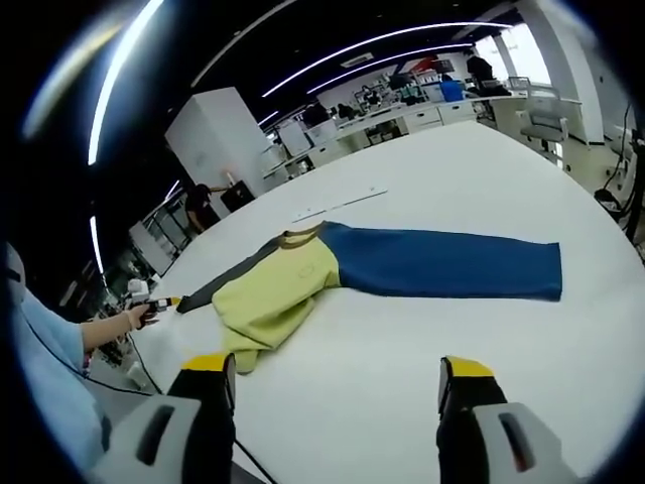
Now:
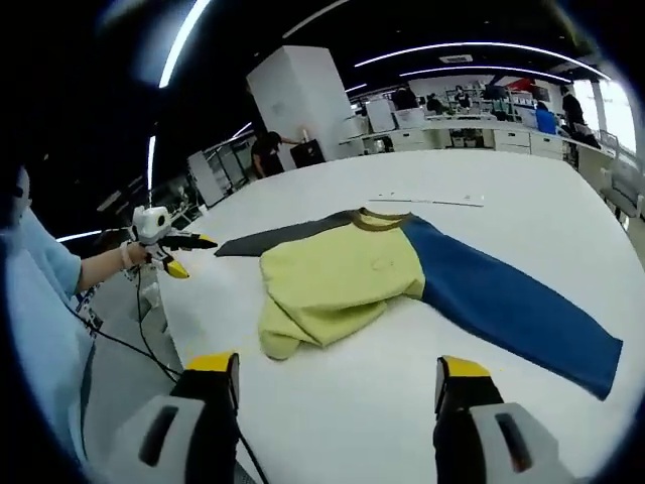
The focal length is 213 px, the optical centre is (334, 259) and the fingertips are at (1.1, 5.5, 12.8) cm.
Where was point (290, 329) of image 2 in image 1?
[246, 343]
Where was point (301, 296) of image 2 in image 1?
[247, 316]
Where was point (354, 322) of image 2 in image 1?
[292, 321]
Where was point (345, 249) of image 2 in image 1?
[276, 270]
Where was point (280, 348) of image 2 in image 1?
[245, 362]
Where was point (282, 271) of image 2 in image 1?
[232, 304]
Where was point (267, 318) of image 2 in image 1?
[228, 342]
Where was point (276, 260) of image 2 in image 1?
[225, 297]
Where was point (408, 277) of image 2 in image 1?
[324, 272]
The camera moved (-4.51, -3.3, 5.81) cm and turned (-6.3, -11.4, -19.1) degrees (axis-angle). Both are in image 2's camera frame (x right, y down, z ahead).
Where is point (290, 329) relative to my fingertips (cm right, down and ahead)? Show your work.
In image 1: (246, 343)
Lens distortion: too large to triangulate
Depth by eye ≈ 24.1 cm
Right of the camera ≈ -5.3 cm
Down from the camera ≈ 8.3 cm
Offset = (right, down, depth) - fingertips = (-5.3, 8.3, 24.1) - (1.1, 5.5, 12.8) = (-6.4, 2.8, 11.3) cm
Would the fingertips close on that exact spot? no
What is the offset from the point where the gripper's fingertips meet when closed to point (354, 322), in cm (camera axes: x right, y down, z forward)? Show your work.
In image 1: (292, 321)
Lens distortion: small
Corrected for the turn = (292, 321) rotated by (6.3, 11.4, 19.1) degrees = (321, 286)
Shift in y = 286 - 322 = -36 px
Pixels from centre = 286 - 259 = 27 px
Depth = (focal length × move down - pixels from centre × move ahead) / shift = (213 × (-3.3) - 27 × 5.81) / (-36) = (-702.9 - 156.87) / (-36) = -859.77 / (-36) = 23.9 cm
Right of the camera ≈ 2.3 cm
Down from the camera ≈ 7.3 cm
Offset = (right, down, depth) - fingertips = (2.3, 7.3, 23.9) - (1.1, 5.5, 12.8) = (1.2, 1.8, 11.1) cm
Would the fingertips close on that exact spot? no
